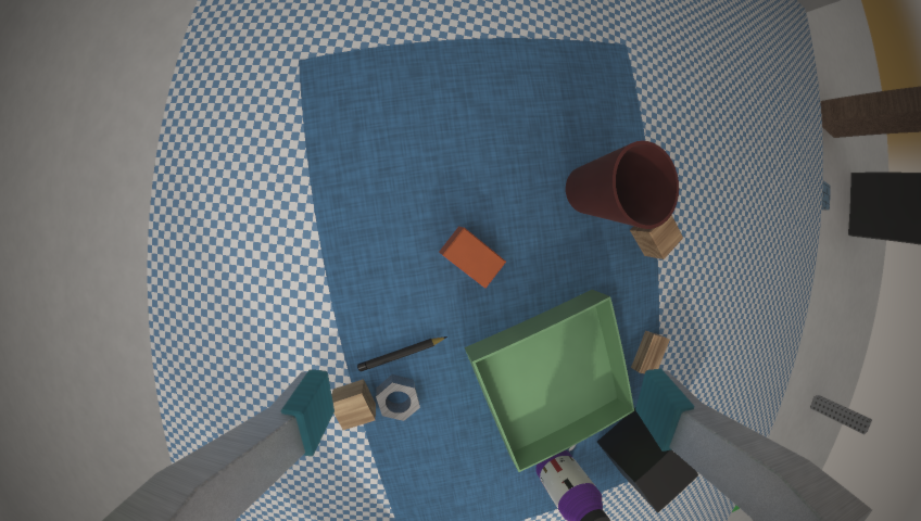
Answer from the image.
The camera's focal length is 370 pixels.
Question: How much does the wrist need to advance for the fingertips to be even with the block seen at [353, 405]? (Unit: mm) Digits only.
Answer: 178

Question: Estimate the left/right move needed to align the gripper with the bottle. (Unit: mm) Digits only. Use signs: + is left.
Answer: -107

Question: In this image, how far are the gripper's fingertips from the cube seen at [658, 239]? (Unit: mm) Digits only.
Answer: 316

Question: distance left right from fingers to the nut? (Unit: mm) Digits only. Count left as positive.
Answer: 70

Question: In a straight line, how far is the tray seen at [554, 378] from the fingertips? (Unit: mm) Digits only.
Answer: 301

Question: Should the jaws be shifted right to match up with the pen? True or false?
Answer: False

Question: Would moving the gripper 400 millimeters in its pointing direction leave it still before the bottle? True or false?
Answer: False

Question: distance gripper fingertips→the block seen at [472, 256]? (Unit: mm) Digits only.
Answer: 218

